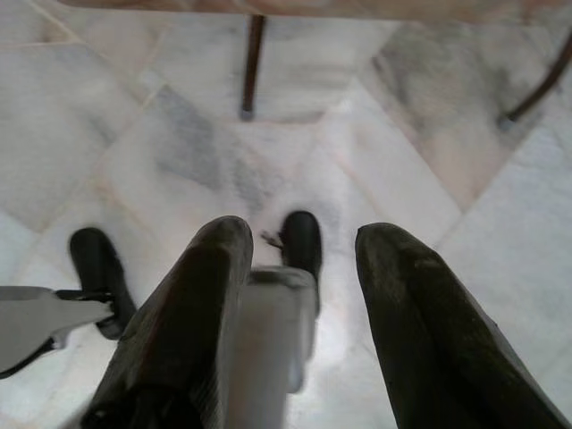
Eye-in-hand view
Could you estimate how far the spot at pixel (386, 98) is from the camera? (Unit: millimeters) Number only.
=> 639
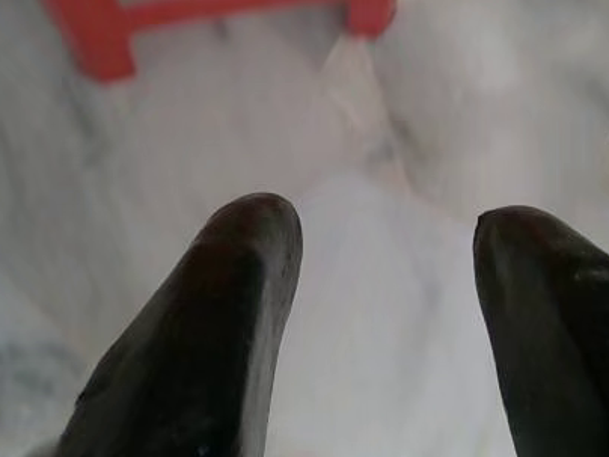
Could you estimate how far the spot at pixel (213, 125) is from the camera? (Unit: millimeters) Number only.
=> 648
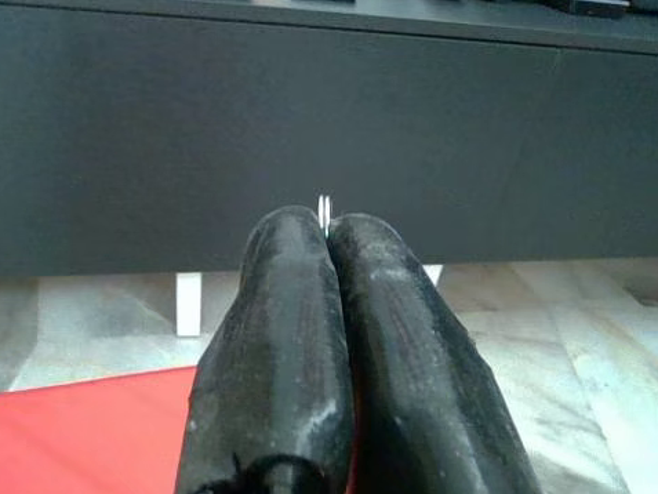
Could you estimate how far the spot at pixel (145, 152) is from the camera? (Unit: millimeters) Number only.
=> 616
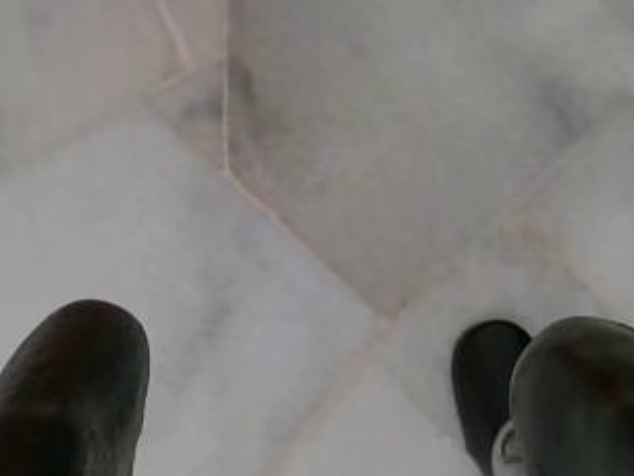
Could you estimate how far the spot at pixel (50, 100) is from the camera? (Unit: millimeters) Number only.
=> 679
